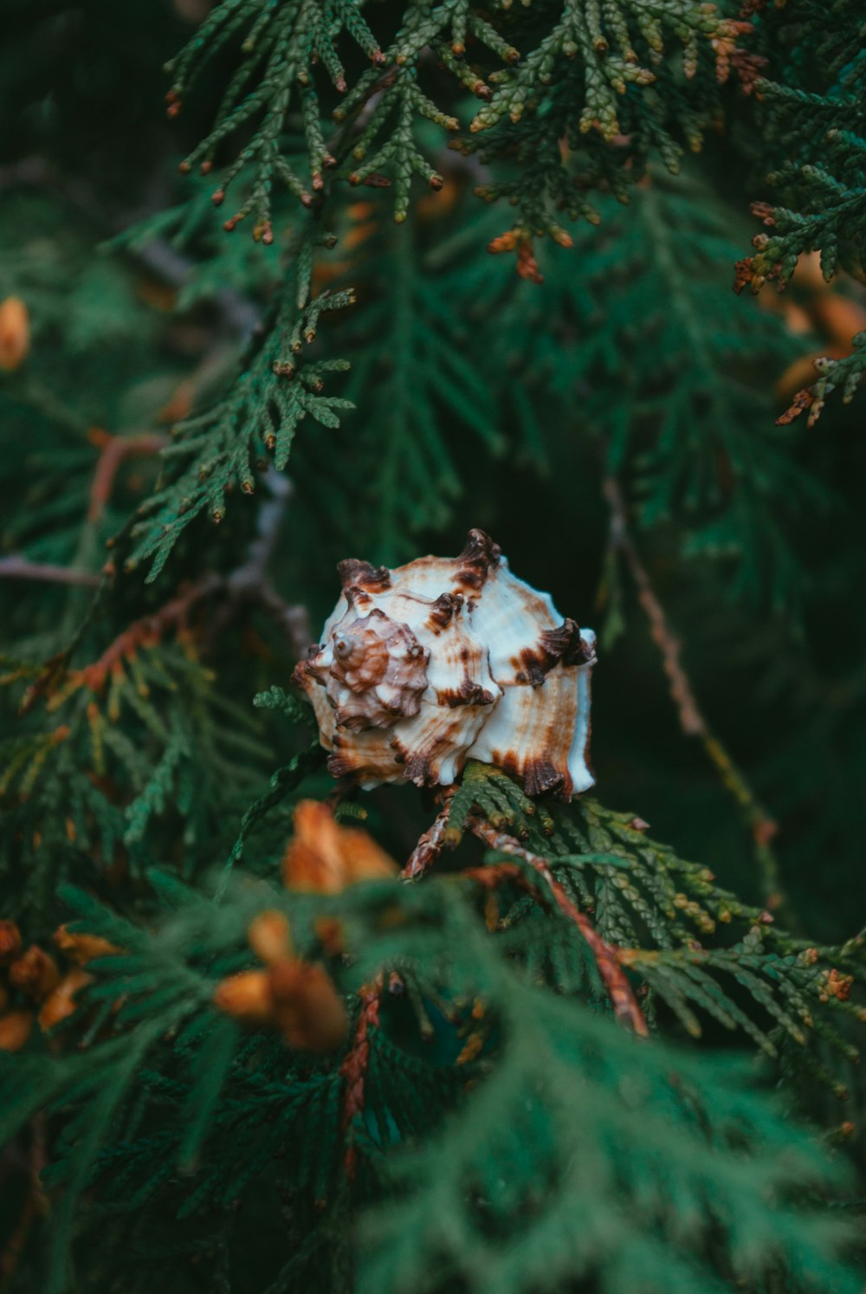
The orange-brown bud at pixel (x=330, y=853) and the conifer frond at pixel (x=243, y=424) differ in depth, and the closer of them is the orange-brown bud.
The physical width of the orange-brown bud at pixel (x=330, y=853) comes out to 9mm.
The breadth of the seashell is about 43mm.
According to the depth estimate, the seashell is 179mm from the camera.
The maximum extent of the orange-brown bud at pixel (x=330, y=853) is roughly 14mm.
